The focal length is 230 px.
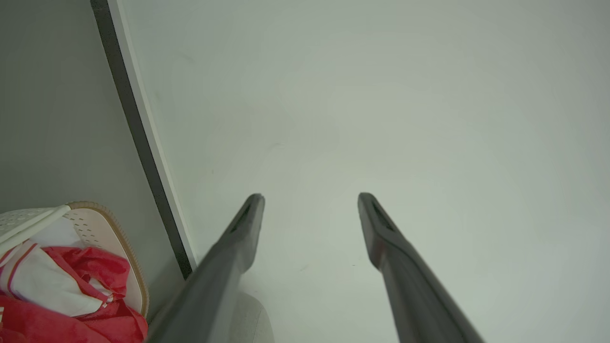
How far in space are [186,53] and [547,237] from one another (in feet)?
3.528

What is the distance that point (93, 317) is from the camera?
378 millimetres

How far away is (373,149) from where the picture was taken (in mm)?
578

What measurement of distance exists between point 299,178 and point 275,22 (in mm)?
359

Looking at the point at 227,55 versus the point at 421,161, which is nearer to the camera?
the point at 227,55

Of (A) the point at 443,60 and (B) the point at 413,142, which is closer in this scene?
(A) the point at 443,60

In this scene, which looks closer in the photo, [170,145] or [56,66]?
[56,66]

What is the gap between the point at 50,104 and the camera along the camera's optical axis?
1.306 feet

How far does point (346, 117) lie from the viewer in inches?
21.59

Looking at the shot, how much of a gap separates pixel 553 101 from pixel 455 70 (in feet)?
0.803

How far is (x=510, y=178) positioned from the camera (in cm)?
58.4

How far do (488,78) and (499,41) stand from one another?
0.073 meters

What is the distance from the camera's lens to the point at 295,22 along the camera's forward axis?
47.3 cm

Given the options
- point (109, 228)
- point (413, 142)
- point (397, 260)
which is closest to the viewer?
point (397, 260)

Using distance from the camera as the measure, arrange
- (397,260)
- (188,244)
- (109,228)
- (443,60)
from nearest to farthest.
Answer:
(397,260) → (109,228) → (443,60) → (188,244)

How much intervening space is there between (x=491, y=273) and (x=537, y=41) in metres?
0.647

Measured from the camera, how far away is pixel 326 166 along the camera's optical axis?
1.986ft

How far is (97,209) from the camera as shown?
36.4 cm

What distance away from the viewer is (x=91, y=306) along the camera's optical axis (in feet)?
1.092

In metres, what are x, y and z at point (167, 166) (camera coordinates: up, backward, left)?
(0.043, -0.636, 0.383)

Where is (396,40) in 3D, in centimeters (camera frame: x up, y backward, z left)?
(29.4, -47.5, -18.7)

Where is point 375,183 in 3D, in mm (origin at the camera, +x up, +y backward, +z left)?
(-4, -617, -185)

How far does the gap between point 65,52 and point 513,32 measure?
897 mm
